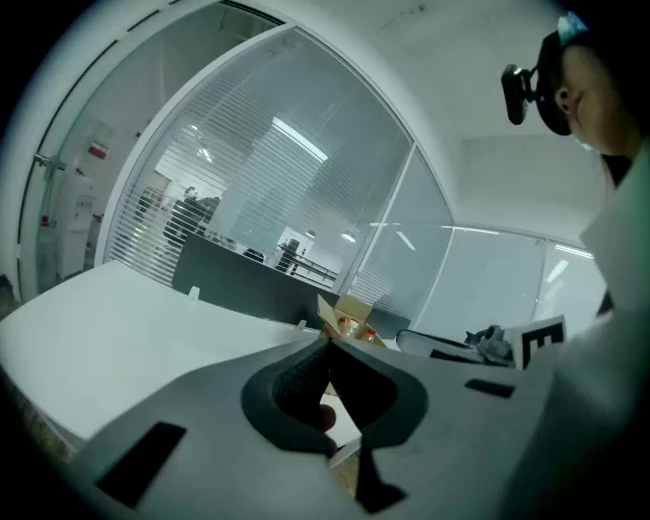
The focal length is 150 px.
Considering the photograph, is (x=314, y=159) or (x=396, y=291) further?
(x=396, y=291)

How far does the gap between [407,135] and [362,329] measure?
1471 mm

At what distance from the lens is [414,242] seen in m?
1.261

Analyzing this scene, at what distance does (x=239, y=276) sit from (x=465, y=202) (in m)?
2.231

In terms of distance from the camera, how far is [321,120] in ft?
2.134

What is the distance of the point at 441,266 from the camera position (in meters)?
1.638

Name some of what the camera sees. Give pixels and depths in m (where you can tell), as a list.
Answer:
- cardboard box (344, 311): 0.707 m
- table (103, 330)

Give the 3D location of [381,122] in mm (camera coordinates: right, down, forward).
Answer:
(377, -965, 824)

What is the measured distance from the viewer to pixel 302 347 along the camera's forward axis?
0.286 feet

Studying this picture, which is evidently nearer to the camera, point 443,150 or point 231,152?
point 231,152

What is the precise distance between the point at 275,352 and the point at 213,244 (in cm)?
60.9

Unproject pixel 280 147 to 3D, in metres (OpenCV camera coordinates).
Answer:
(-0.218, -0.527, 0.607)

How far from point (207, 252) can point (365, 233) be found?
849mm

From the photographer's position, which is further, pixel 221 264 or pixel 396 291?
pixel 396 291

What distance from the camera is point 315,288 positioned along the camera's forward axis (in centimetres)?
78.6

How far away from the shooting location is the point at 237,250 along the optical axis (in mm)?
631

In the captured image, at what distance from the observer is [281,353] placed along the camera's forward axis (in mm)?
76

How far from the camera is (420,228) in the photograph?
1.271 meters
